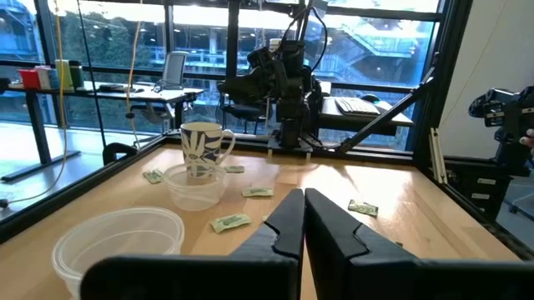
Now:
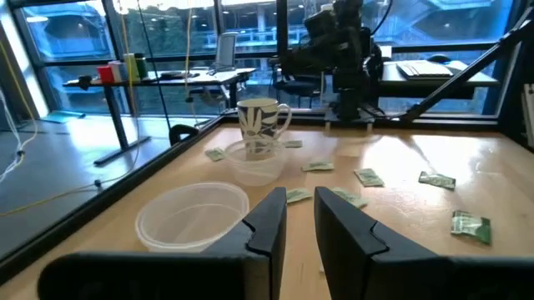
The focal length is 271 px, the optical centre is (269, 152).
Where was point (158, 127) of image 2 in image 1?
[90, 141]
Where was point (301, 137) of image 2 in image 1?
[244, 162]
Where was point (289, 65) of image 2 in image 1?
[236, 92]
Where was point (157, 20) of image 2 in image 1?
[99, 28]
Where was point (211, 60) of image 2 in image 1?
[158, 76]
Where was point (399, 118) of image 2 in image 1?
[334, 149]
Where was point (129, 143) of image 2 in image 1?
[52, 158]
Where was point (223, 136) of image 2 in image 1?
[163, 157]
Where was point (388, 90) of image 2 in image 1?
[326, 122]
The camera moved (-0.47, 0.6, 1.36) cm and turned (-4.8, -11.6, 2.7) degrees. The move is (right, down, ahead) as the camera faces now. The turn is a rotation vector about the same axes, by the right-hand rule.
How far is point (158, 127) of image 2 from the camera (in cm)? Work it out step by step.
In image 1: (90, 141)
Lens distortion: small
Corrected for the turn = (90, 141) rotated by (4.8, 11.6, -2.7) degrees = (159, 127)
Shift in x = 159 - 158 = 1 px, too small to triangulate
Depth by eye ≈ 356.7 cm
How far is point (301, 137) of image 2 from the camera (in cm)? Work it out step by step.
In image 1: (244, 162)
Lens distortion: small
Corrected for the turn = (244, 162) rotated by (4.8, 11.6, -2.7) degrees = (299, 139)
Shift in x = 299 - 301 = -2 px, too small to triangulate
Depth by eye ≈ 67.7 cm
